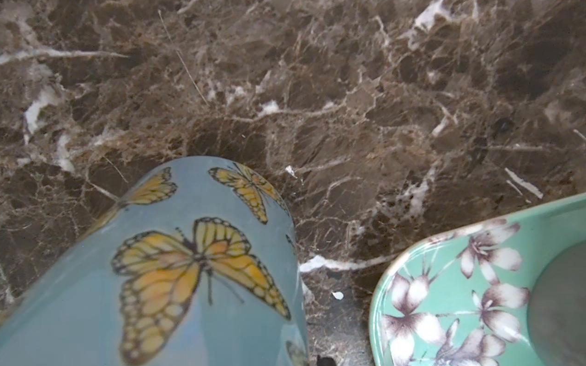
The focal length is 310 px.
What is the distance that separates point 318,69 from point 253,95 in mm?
37

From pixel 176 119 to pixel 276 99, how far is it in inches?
2.18

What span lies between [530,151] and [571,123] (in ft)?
0.085

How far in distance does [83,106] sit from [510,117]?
0.763 ft

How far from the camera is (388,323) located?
169mm

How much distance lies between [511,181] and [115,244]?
18.9 centimetres

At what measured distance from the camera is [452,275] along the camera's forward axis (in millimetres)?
168

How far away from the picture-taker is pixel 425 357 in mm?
170

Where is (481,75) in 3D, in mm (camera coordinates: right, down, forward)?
(102, -54, 166)

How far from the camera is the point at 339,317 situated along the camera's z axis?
174mm

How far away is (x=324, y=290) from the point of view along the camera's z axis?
0.174 metres

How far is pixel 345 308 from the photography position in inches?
6.85

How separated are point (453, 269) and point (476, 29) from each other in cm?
12.1

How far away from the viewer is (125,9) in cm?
17.1

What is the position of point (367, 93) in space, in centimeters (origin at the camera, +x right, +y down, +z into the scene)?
(4.0, -4.5, 16.9)

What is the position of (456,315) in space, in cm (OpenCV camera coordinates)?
(9.2, 7.0, 16.9)

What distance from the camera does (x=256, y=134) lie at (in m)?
0.172

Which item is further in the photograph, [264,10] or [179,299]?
[264,10]

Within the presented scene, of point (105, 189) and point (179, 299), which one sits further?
point (105, 189)

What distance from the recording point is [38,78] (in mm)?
174
